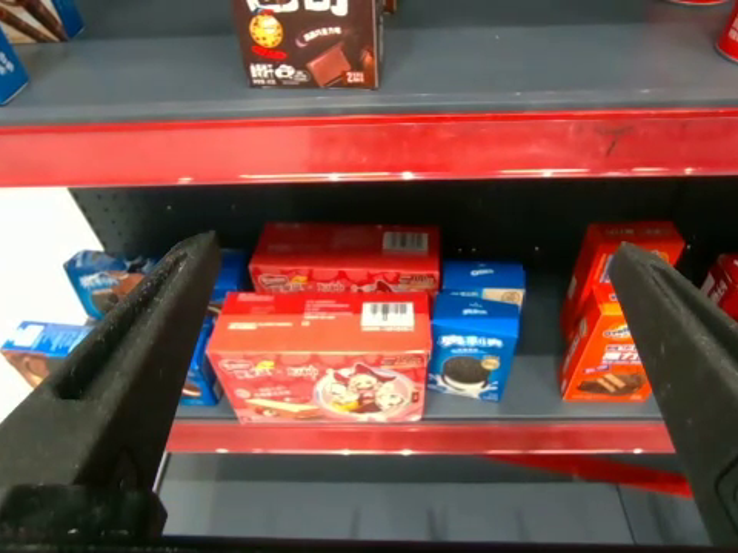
Measured point to point, the surface at 28,69 and the red box at 322,357 are 360 millimetres apart.
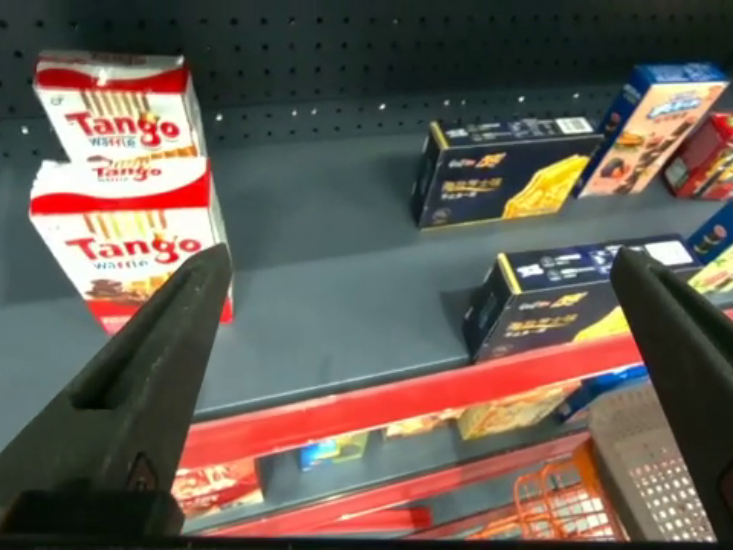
Measured point to point, the surface at 681,124 and the surface at 168,100 are 488 millimetres apart.
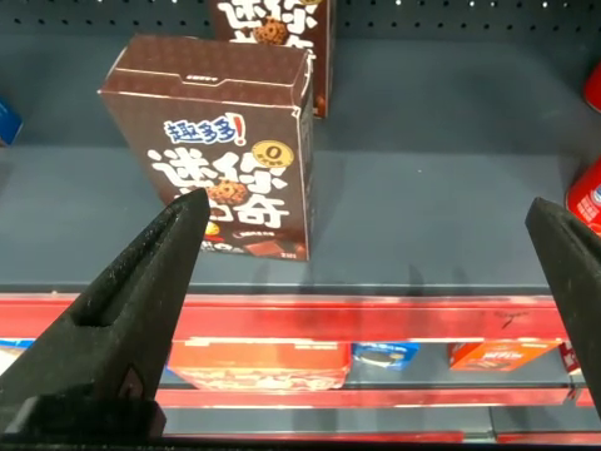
Measured point to point, the brown biscuit box at 217,150 and the surface at 241,296 are 122 millimetres apart.
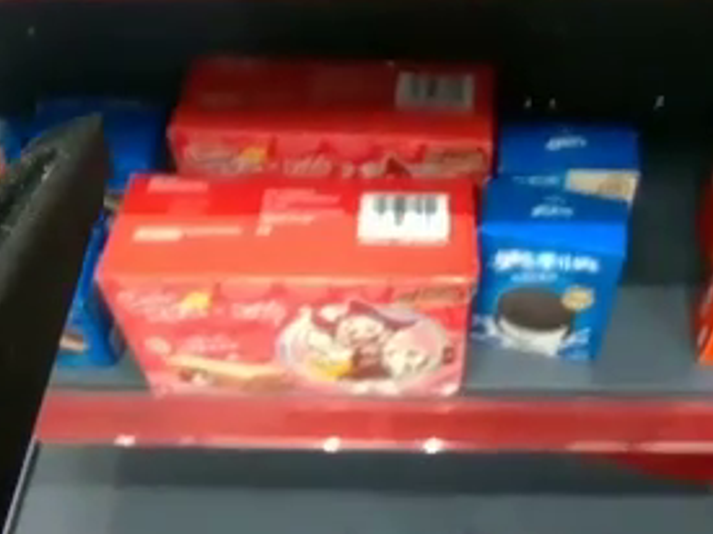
Measured point to point, the surface at 444,99 and the red box at 296,268 are 182 millimetres apart.
